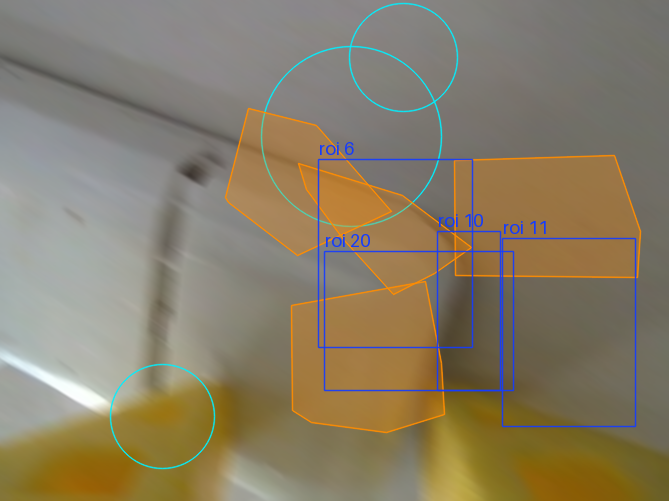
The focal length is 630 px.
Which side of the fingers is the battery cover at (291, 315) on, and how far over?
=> 0.5 cm left or so.
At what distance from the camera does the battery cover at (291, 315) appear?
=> I'd estimate 8.2 cm.
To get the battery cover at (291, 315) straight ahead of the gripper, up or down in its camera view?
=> It has to go up to point at the battery cover at (291, 315).
